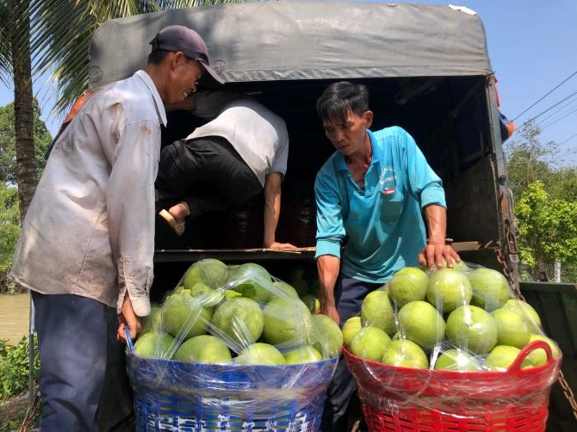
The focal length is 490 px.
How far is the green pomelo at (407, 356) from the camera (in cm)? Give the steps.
Edges: (382, 356), (428, 362)
True size ~ 17.9 cm
Size in the image = sqrt((428 - 382)**2 + (362 - 356)**2) = 46 px
Depth = focal length * true size / size in the image = 490 * 17.9 / 46 = 190.7 cm
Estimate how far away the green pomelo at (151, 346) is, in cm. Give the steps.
Edges: (134, 344), (173, 344)
True size ~ 16.1 cm
Size in the image = 173 - 134 = 39 px
Depth = focal length * true size / size in the image = 490 * 16.1 / 39 = 202.3 cm
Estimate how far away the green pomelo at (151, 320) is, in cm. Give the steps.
Edges: (153, 304), (151, 331)
True size ~ 12.2 cm
Size in the image = sqrt((153 - 151)**2 + (331 - 304)**2) = 27 px
Depth = focal length * true size / size in the image = 490 * 12.2 / 27 = 221.4 cm
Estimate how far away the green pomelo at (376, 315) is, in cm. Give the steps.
Edges: (385, 290), (385, 333)
True size ~ 19.2 cm
Size in the image = 333 - 290 = 43 px
Depth = focal length * true size / size in the image = 490 * 19.2 / 43 = 218.8 cm
